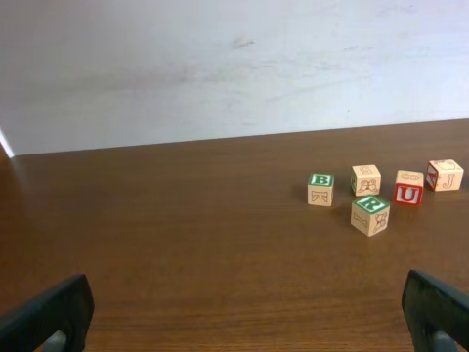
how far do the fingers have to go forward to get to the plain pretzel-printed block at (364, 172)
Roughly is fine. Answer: 0.30 meters
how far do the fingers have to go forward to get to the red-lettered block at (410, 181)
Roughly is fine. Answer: 0.27 meters
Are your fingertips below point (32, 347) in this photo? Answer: No
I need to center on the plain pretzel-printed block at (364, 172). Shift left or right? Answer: Right
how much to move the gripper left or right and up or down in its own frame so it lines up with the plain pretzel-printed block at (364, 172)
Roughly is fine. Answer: Right: 0.15 meters / down: 0.10 meters
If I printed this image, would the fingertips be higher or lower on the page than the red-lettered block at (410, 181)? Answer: Lower
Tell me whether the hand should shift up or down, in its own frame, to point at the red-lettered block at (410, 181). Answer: Down
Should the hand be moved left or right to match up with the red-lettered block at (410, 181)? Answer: Right
